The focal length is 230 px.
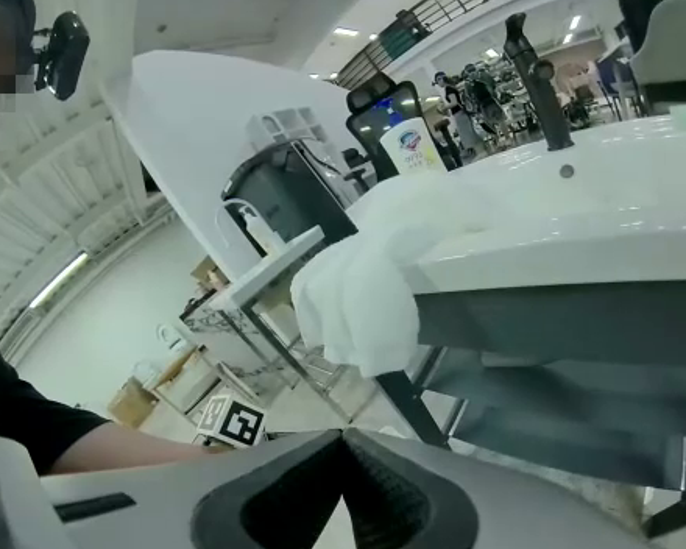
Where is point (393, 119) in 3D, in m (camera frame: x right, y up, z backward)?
(0.097, 0.305, -0.425)

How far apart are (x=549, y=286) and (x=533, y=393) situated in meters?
0.358

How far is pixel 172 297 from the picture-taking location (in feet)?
12.794

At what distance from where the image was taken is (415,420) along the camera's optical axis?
0.455 meters

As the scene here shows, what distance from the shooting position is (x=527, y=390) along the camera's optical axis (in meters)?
0.332

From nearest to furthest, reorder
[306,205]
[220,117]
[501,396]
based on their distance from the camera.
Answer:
[501,396] < [306,205] < [220,117]

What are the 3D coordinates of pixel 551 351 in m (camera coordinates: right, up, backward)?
(0.164, -0.054, -0.141)

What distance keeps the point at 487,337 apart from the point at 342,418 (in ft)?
3.386

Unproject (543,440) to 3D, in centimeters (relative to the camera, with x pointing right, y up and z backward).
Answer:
(51.9, -40.0, -39.3)

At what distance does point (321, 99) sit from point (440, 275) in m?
4.282

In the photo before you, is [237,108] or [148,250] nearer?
[237,108]

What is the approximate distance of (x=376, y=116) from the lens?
1.468 m

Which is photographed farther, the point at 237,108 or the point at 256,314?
the point at 237,108

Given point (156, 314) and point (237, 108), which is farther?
point (156, 314)

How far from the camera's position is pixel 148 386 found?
9.898 ft

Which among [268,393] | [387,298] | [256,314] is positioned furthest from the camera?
[268,393]

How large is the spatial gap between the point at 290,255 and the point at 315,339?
617mm

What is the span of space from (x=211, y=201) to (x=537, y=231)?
5.941 feet

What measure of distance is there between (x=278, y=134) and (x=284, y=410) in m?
2.865

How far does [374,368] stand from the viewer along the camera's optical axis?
0.180m

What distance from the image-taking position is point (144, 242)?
372.3cm

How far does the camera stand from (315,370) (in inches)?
61.04

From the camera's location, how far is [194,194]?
4.776ft
